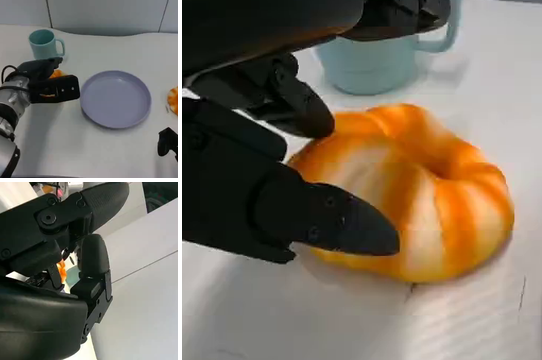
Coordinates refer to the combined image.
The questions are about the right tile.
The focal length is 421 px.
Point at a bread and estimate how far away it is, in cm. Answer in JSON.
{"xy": [414, 191], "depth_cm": 17.1}
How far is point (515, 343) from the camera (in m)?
0.16
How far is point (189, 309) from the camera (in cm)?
18.7
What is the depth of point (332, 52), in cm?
28.7
